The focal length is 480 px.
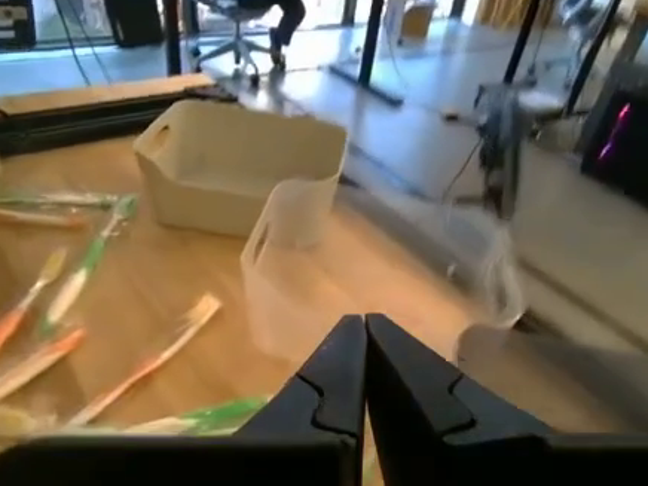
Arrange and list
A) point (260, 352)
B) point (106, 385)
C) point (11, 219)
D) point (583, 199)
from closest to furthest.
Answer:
point (106, 385) < point (260, 352) < point (11, 219) < point (583, 199)

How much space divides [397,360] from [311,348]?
0.932 ft

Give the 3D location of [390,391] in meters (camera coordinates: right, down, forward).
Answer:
(0.011, 0.024, 0.078)

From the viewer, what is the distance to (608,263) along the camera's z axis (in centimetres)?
203.4

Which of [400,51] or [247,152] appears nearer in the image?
[247,152]

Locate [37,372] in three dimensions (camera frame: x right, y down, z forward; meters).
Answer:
(-0.198, 0.089, 0.330)

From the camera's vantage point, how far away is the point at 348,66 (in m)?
3.625

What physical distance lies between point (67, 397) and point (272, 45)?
131.69 inches

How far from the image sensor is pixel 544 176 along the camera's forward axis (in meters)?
2.649

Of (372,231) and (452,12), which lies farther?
(452,12)

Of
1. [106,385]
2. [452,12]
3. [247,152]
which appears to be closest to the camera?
[106,385]

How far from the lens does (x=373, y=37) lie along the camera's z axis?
10.717ft

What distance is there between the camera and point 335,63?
12.010 ft

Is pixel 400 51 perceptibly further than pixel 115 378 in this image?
Yes

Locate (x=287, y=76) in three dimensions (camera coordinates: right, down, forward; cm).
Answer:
(-25.4, -116.5, 337.6)

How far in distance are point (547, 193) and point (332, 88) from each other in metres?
1.587

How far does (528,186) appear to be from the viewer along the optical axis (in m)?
2.526

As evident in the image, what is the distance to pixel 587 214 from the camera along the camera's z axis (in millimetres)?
2357

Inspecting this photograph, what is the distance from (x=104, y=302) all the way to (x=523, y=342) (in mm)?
322

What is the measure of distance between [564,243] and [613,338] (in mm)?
567

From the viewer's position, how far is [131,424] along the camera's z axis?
0.312 metres

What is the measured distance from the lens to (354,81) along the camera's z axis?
345.2 centimetres

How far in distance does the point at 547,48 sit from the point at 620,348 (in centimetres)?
306.3
